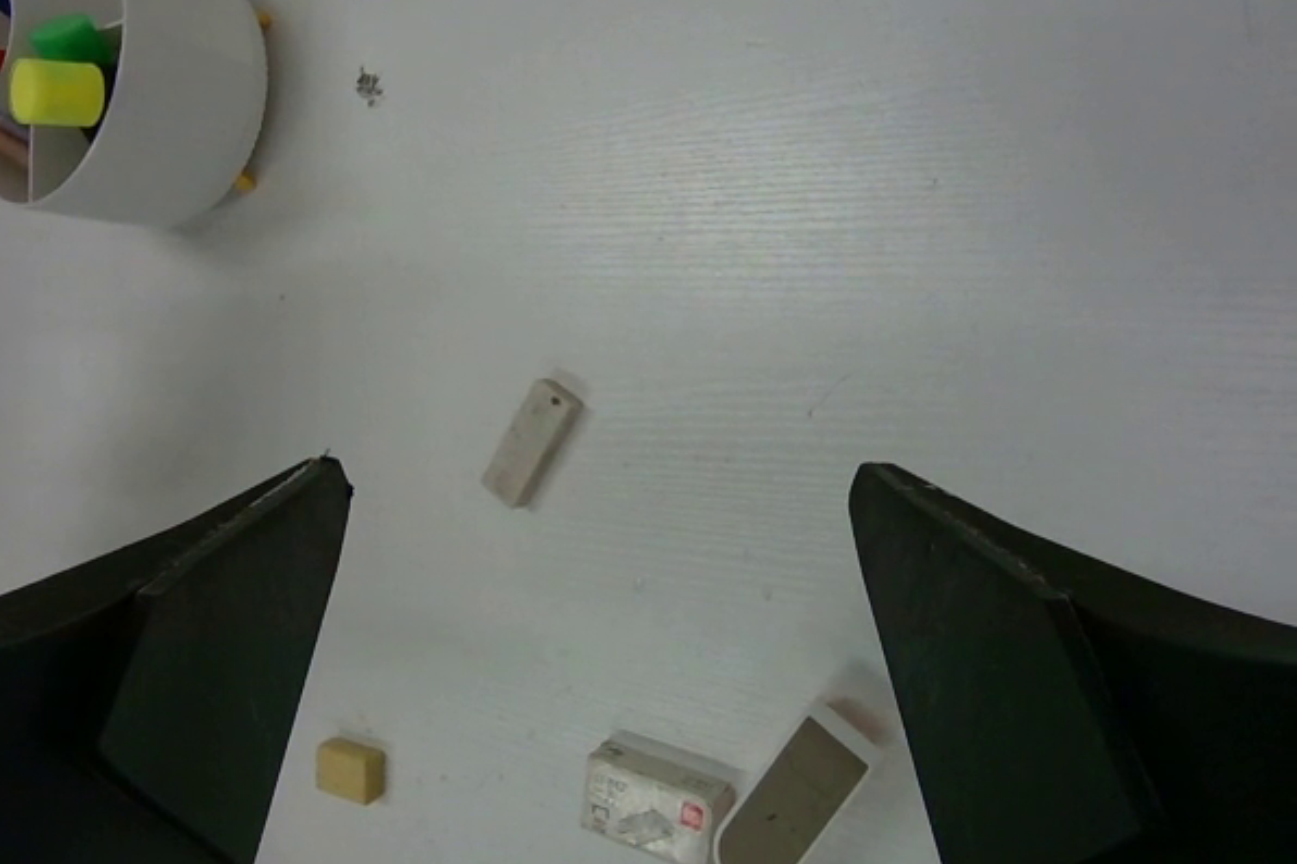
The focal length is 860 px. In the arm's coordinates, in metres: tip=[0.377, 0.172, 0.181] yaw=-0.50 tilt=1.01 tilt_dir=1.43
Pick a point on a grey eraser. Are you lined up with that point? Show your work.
Grey eraser: at (793, 806)
Where the gripper would land if it went straight down: (845, 443)
Gap right in the picture ≈ -0.010 m
Gap up in the picture ≈ -0.115 m
Picture right, in the arm's axes = (cos(yaw), sin(yaw)) = (cos(-0.50), sin(-0.50)) = (0.878, -0.479)
Picture up, in the arm's axes = (-sin(yaw), cos(yaw)) = (0.479, 0.878)
Move = gap right * picture right + gap up * picture up = -0.010 * (0.878, -0.479) + (-0.115) * (0.479, 0.878) = (-0.064, -0.096) m
Target = tip + move = (0.377, 0.172) + (-0.064, -0.096) = (0.313, 0.076) m
Length of the move = sqrt((-0.064)^2 + (-0.096)^2) = 0.115 m
Lined up (within 0.02 m)? 0.115 >= 0.02, so no
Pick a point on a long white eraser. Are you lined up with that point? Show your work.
Long white eraser: at (532, 440)
Where the gripper would land if it went straight down: (845, 443)
Gap right in the picture ≈ -0.125 m
Gap up in the picture ≈ 0.000 m
Picture right, in the arm's axes = (cos(yaw), sin(yaw)) = (cos(-0.50), sin(-0.50)) = (0.878, -0.479)
Picture up, in the arm's axes = (-sin(yaw), cos(yaw)) = (0.479, 0.878)
Move = gap right * picture right + gap up * picture up = -0.125 * (0.878, -0.479) + 0.000 * (0.479, 0.878) = (-0.110, 0.060) m
Target = tip + move = (0.377, 0.172) + (-0.110, 0.060) = (0.267, 0.232) m
Length of the move = sqrt((-0.110)^2 + 0.060^2) = 0.125 m
Lined up (within 0.02 m)? 0.125 >= 0.02, so no
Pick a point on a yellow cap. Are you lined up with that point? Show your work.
Yellow cap: at (57, 94)
Where the gripper would land if it went straight down: (845, 443)
Gap right in the picture ≈ -0.288 m
Gap up in the picture ≈ 0.143 m
Picture right, in the arm's axes = (cos(yaw), sin(yaw)) = (cos(-0.50), sin(-0.50)) = (0.878, -0.479)
Picture up, in the arm's axes = (-sin(yaw), cos(yaw)) = (0.479, 0.878)
Move = gap right * picture right + gap up * picture up = -0.288 * (0.878, -0.479) + 0.143 * (0.479, 0.878) = (-0.184, 0.264) m
Target = tip + move = (0.377, 0.172) + (-0.184, 0.264) = (0.193, 0.436) m
Length of the move = sqrt((-0.184)^2 + 0.264^2) = 0.322 m
Lined up (within 0.02 m)? 0.322 >= 0.02, so no
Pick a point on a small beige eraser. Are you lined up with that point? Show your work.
Small beige eraser: at (351, 769)
Where the gripper would land if it went straight down: (845, 443)
Gap right in the picture ≈ -0.228 m
Gap up in the picture ≈ -0.156 m
Picture right, in the arm's axes = (cos(yaw), sin(yaw)) = (cos(-0.50), sin(-0.50)) = (0.878, -0.479)
Picture up, in the arm's axes = (-sin(yaw), cos(yaw)) = (0.479, 0.878)
Move = gap right * picture right + gap up * picture up = -0.228 * (0.878, -0.479) + (-0.156) * (0.479, 0.878) = (-0.275, -0.028) m
Target = tip + move = (0.377, 0.172) + (-0.275, -0.028) = (0.102, 0.144) m
Length of the move = sqrt((-0.275)^2 + (-0.028)^2) = 0.276 m
Lined up (within 0.02 m)? 0.276 >= 0.02, so no
